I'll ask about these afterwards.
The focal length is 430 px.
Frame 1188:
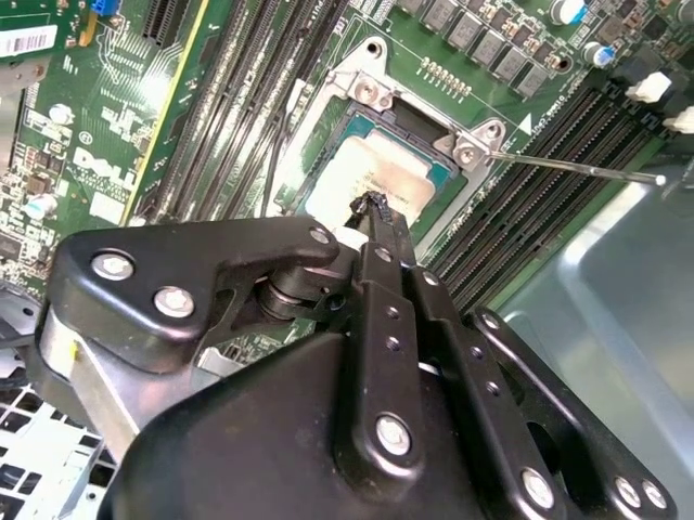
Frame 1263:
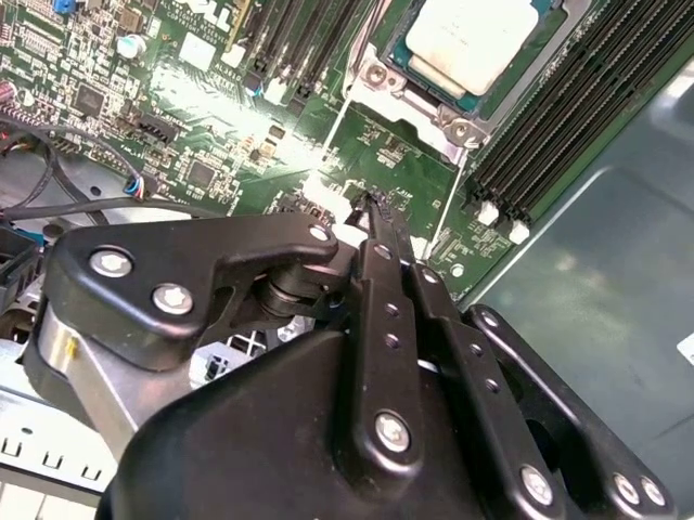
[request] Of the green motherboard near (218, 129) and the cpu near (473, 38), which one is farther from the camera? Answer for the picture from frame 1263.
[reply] The green motherboard
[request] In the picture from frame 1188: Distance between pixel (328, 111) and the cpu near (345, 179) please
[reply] 2.7 cm
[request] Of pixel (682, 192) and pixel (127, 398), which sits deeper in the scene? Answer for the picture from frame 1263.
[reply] Pixel (682, 192)
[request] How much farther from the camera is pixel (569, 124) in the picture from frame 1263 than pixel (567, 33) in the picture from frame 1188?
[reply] 4.9 cm
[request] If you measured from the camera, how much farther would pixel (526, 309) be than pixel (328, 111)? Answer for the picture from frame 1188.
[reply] 3.7 cm
